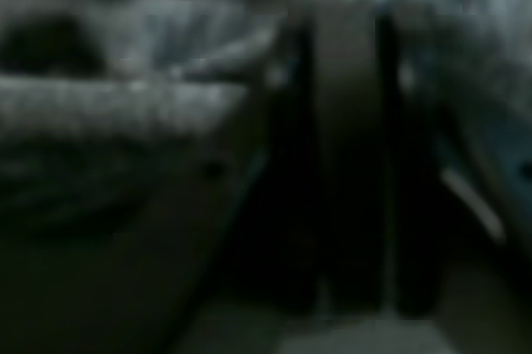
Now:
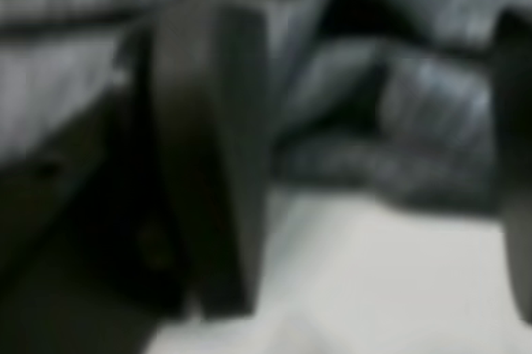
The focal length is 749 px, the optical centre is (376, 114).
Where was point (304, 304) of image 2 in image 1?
hidden
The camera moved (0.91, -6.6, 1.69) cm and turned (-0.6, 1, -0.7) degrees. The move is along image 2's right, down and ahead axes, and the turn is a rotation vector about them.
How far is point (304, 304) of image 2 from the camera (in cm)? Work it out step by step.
In image 1: hidden, so can't triangulate
Depth ~ 16.9 cm
